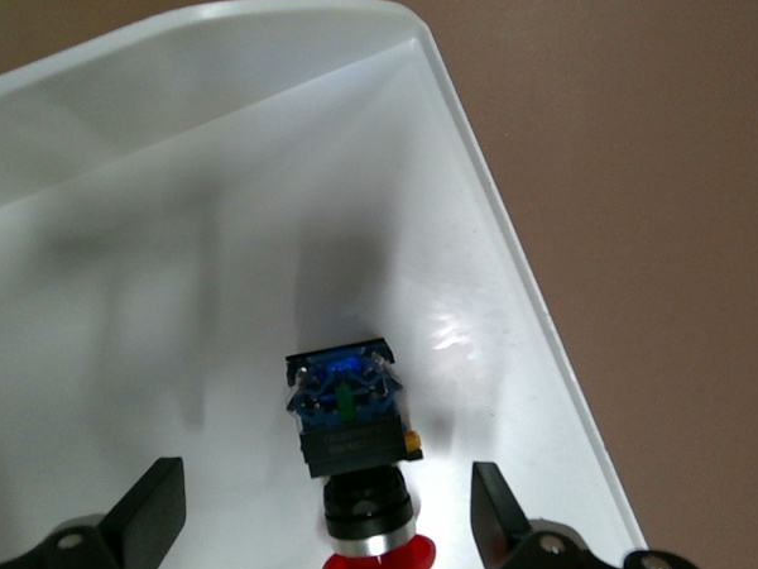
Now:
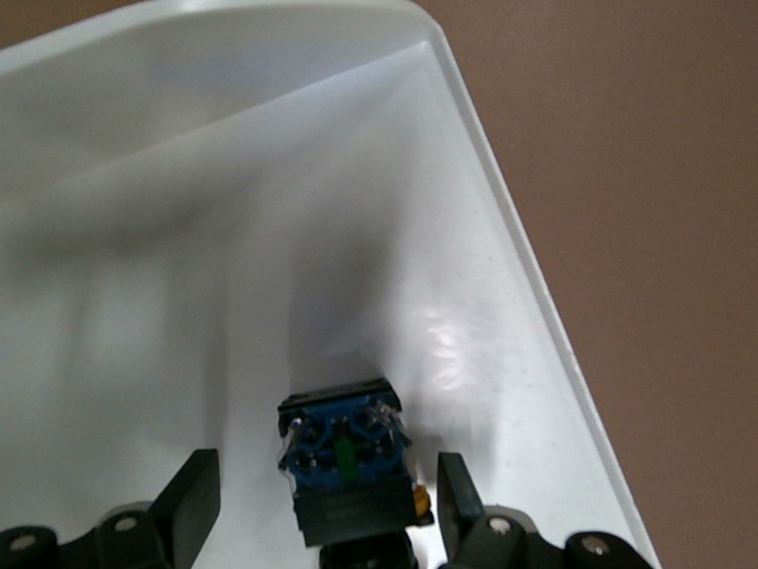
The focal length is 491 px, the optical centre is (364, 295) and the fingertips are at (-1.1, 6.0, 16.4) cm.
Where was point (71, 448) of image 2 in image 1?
[109, 400]
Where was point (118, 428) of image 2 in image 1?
[149, 379]
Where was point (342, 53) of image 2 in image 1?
[339, 51]
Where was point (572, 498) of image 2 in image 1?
[551, 446]
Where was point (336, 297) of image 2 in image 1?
[337, 266]
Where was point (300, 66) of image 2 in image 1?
[301, 64]
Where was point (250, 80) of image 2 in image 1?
[257, 78]
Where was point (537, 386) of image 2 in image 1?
[518, 345]
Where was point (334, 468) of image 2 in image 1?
[335, 410]
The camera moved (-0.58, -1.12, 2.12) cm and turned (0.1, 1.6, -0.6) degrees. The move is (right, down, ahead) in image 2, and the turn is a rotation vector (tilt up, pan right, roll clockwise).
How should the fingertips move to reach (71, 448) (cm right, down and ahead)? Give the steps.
Match in image 1: (109, 400)
Lens distortion: small
With the camera's turn undone = (109, 400) rotated by (-0.1, -1.6, 0.6) degrees = (90, 400)
Disparity in y = 400 - 448 = -48 px
Pixels from centre = 400 - 295 = 105 px
Depth = (focal length * move down - pixels from centre * move ahead) / disparity = (491 * (-1.12) - 105 * 2.12) / (-48) = (-549.92 - 222.6) / (-48) = -772.52 / (-48) = 16.1 cm
Right of the camera = (x - centre x) * depth / focal length = (71 - 364) * 16.1 / 491 = -9.6 cm
Down from the camera = (y - centre y) * depth / focal length = (448 - 295) * 16.1 / 491 = 5.0 cm
From the fingertips = (right, down, depth) - fingertips = (-9.6, 5.0, 16.1) - (-1.1, 6.0, 16.4) = (-8.5, -1.0, -0.3) cm
If I closed now, would that point be between the fingertips? no
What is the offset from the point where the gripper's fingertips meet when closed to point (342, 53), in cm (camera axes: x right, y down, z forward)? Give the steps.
Match in image 1: (339, 51)
Lens distortion: small
With the camera's turn undone = (339, 51) rotated by (-0.1, -1.6, 0.6) degrees = (328, 51)
Disparity in x = 328 - 342 = -14 px
Pixels from centre = 328 - 364 = -36 px
Depth = (focal length * move right - pixels from centre * move ahead) / disparity = (491 * (-0.58) - (-36) * 2.12) / (-14) = (-284.78 - (-76.32)) / (-14) = -208.46 / (-14) = 14.9 cm
Right of the camera = (x - centre x) * depth / focal length = (342 - 364) * 14.9 / 491 = -0.7 cm
Down from the camera = (y - centre y) * depth / focal length = (53 - 295) * 14.9 / 491 = -7.3 cm
From the fingertips = (right, down, depth) - fingertips = (-0.7, -7.3, 14.9) - (-1.1, 6.0, 16.4) = (0.4, -13.3, -1.5) cm
If I closed now, would that point be between the fingertips? no
